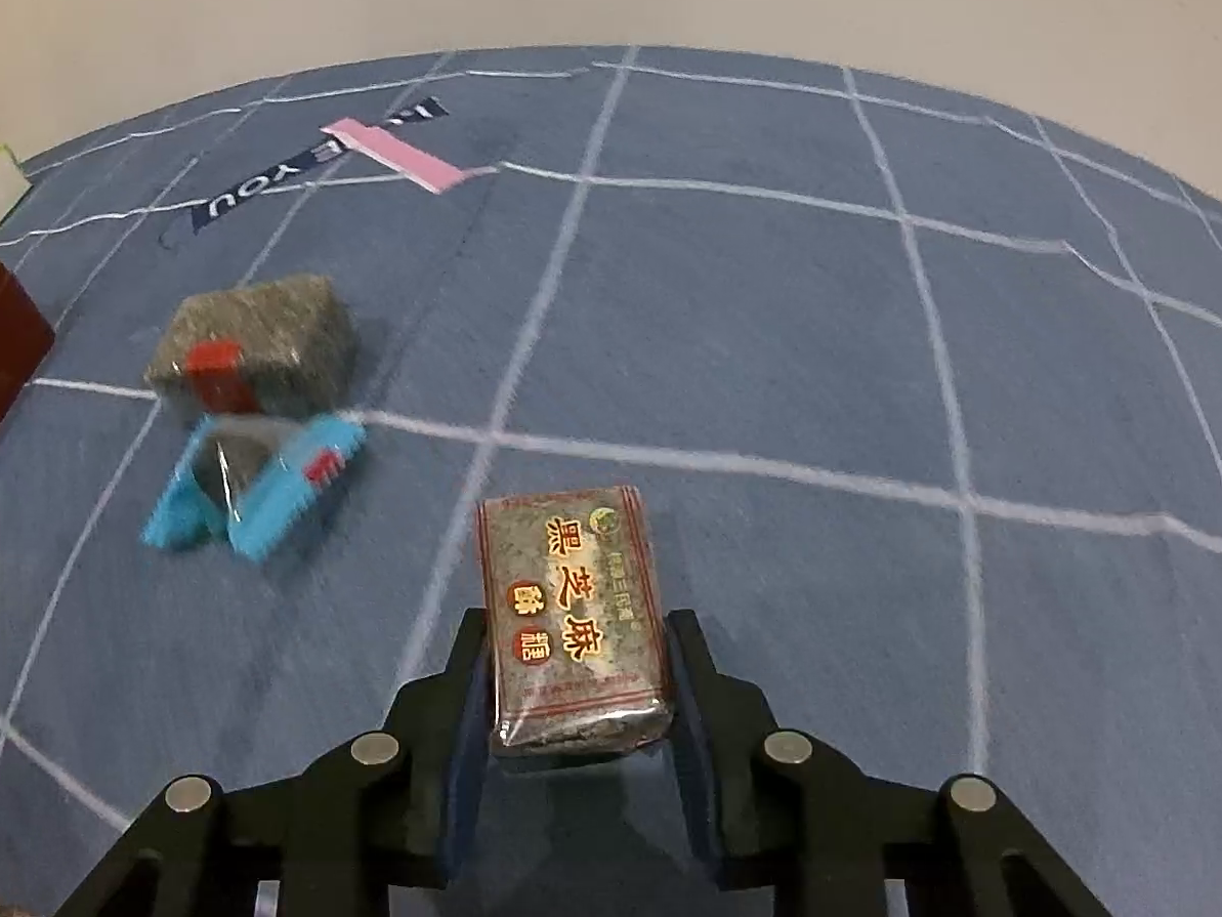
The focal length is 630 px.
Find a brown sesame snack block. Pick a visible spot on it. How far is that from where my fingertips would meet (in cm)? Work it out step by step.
Where the fingertips would meet: at (582, 642), depth ~ 12.9 cm
Brown sesame snack block: at (578, 648), depth ~ 10.6 cm
Ahead = object depth - fingertip depth = 10.6 - 12.9 = -2.3 cm
Right of the fingertips ~ -0.1 cm
Down from the fingertips ~ -0.6 cm
Total distance = sqrt(ahead**2 + right**2 + down**2) = sqrt((-2.3)**2 + (-0.1)**2 + (-0.6)**2) = 2.4 cm
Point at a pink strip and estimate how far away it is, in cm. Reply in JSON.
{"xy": [384, 148], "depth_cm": 26.6}
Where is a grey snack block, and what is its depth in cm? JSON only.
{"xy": [293, 337], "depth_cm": 15.5}
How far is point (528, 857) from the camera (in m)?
0.11
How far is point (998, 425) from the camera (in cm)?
15.2
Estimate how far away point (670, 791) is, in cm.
11.1
